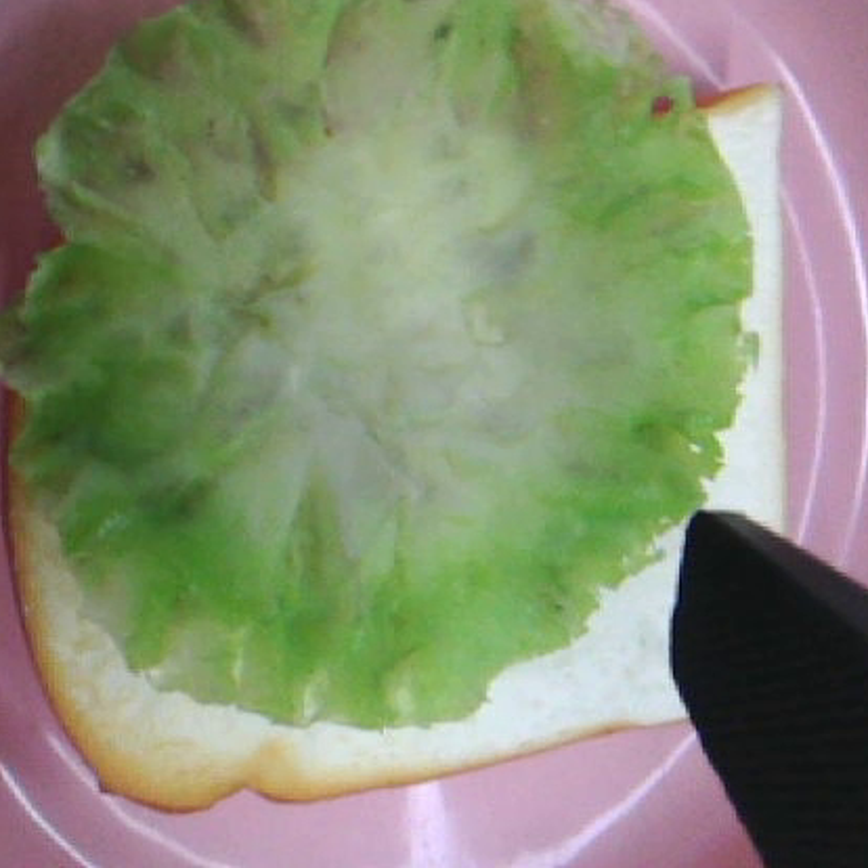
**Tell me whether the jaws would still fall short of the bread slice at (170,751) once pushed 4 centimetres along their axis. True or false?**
false

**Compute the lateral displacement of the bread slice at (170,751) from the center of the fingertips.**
left by 1.7 centimetres

